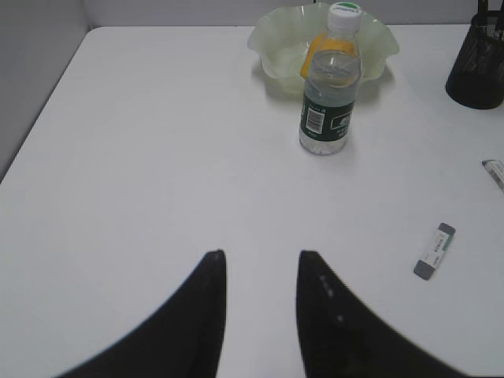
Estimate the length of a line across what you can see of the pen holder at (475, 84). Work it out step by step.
True size ≈ 11.6 cm
Opposite edges: (474, 16), (474, 108)
Size in pixels = 108 - 16 = 92 px
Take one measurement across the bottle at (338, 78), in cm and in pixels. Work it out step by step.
True size ≈ 5.4 cm
Opposite edges: (307, 75), (359, 81)
Size in pixels = sqrt((359 - 307)^2 + (81 - 75)^2) = 52 px
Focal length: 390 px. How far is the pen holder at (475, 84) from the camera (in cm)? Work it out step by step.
Distance from the camera = focal length * true size / size in pixels = 390 * 11.6 / 92 = 49.2 cm
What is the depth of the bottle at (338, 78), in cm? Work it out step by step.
Distance from the camera = focal length * true size / size in pixels = 390 * 5.4 / 52 = 40.5 cm
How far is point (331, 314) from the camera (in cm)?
8.2
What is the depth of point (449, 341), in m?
0.331
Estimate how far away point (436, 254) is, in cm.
37.4
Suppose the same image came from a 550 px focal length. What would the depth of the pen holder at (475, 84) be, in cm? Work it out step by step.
Distance from the camera = focal length * true size / size in pixels = 550 * 11.6 / 92 = 69.3 cm
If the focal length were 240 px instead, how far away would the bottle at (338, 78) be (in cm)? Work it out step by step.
Distance from the camera = focal length * true size / size in pixels = 240 * 5.4 / 52 = 24.9 cm
